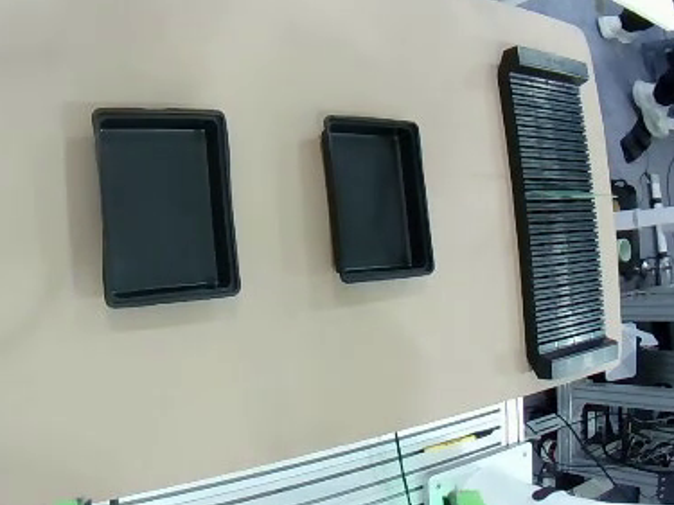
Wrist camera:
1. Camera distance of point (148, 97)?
63.4 cm
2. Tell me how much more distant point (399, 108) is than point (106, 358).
22.3 cm
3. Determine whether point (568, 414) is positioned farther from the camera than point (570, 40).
yes
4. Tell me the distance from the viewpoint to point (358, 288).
76.3 cm
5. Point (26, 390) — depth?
54.6 cm
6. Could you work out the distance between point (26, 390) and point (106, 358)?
8.6 cm
